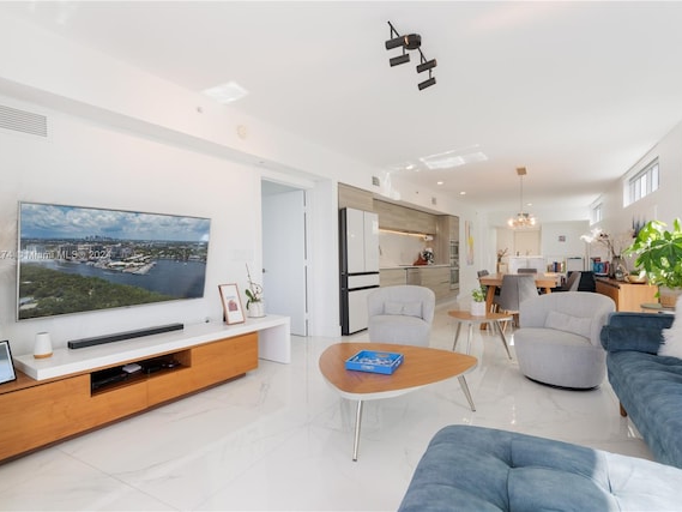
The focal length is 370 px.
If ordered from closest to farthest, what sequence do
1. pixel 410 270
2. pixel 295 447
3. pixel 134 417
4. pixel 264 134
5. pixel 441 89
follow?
pixel 295 447
pixel 134 417
pixel 441 89
pixel 264 134
pixel 410 270

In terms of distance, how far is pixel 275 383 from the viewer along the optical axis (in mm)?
3512

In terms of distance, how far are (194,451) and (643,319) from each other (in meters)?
3.17

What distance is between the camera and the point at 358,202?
6.02 metres

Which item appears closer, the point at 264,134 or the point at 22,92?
the point at 22,92

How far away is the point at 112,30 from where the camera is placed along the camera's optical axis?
8.17 ft

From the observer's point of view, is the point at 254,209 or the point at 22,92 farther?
the point at 254,209

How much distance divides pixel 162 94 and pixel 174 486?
2946 millimetres

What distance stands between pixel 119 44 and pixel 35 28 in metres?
0.47

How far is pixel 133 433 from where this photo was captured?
2531 millimetres

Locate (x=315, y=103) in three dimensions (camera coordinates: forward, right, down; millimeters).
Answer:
(3702, -256, -1538)

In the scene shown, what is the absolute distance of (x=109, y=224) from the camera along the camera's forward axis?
296 cm

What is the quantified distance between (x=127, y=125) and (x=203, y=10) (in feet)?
4.27

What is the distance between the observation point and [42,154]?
2702 millimetres

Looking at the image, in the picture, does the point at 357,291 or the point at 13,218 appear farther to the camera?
the point at 357,291

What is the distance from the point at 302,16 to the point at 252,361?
297 centimetres

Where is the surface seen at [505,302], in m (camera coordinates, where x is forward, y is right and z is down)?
(5.29, 2.37, 0.68)

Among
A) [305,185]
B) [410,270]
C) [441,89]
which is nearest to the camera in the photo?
[441,89]

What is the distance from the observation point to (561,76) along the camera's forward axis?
3.18 meters

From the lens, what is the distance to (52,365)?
2331 mm

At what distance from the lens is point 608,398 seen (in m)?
2.97

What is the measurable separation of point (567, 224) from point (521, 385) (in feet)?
33.9

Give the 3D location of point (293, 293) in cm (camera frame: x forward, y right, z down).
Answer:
(559, -73, 57)
